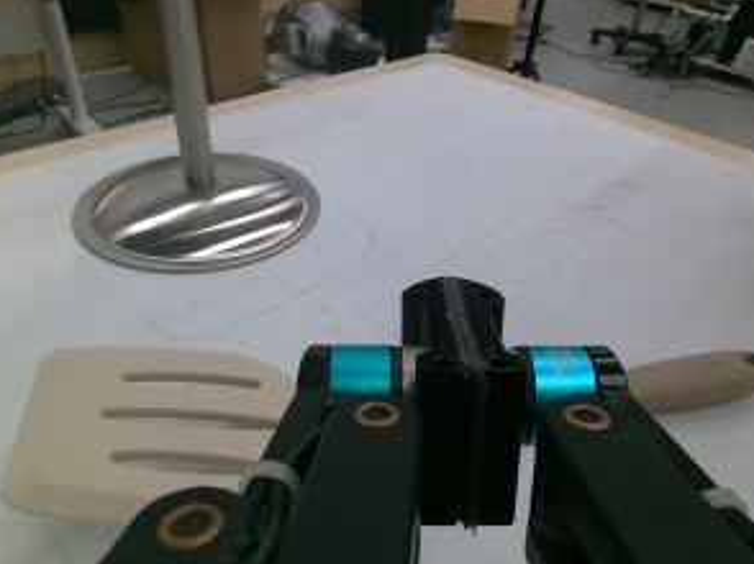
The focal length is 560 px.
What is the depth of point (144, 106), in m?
2.113
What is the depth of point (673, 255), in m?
0.355
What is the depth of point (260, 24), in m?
2.214
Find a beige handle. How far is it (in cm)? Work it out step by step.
Location: (698, 380)
Edges: (699, 354), (708, 405)
Apparent span = √((708 - 699)² + (405 - 354)²) = 52 px
Real span ≈ 2.3 cm
Distance = focal length · real span / apparent span = 560 · 2.3 / 52 = 24.8 cm
